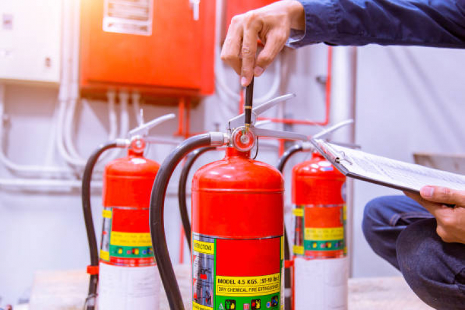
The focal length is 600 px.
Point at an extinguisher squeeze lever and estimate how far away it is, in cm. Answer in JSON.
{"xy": [252, 131], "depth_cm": 111.4}
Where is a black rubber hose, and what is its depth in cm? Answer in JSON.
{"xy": [183, 186], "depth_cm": 135.3}
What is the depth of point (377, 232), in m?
1.355
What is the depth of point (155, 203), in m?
1.056
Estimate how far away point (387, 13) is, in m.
1.239
